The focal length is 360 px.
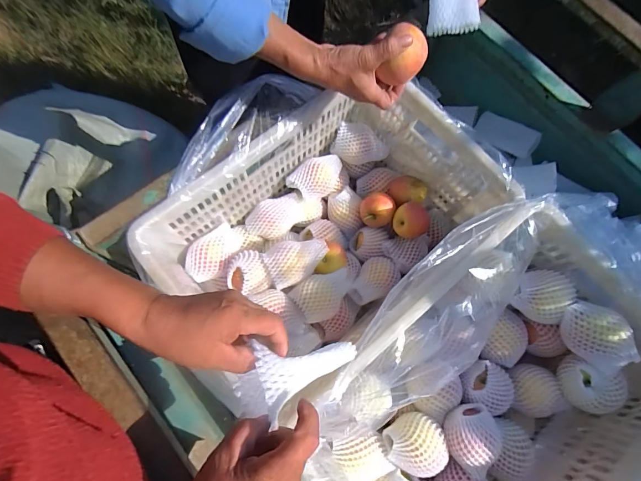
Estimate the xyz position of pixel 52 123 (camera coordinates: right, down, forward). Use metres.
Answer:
(-0.714, -0.311, 0.950)

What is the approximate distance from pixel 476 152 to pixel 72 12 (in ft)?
5.725

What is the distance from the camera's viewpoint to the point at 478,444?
556mm

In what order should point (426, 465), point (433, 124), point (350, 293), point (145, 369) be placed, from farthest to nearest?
point (350, 293)
point (433, 124)
point (426, 465)
point (145, 369)

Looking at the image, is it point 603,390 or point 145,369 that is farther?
point 603,390

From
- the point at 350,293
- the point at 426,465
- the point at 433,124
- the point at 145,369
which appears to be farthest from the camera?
the point at 350,293

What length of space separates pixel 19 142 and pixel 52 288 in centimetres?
85.4

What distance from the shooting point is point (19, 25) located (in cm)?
152.8

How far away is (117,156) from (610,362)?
1.196 m

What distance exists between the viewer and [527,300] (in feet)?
1.962

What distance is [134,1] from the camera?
57.63 inches

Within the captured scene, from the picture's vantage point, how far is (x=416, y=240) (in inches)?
28.65

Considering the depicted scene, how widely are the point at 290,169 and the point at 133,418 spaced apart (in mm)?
509

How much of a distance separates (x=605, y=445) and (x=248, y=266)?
62.5 cm

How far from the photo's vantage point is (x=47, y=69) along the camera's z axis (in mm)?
1552

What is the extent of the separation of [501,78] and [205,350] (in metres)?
0.765

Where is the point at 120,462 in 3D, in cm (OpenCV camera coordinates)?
(-17.1, 18.9, 30.5)

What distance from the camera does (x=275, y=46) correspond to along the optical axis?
43.8cm

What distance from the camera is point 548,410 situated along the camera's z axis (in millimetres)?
624

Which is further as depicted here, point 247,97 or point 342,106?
point 342,106

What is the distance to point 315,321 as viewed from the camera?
2.129 feet

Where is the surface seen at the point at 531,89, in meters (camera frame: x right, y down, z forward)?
(0.391, -0.282, 0.680)
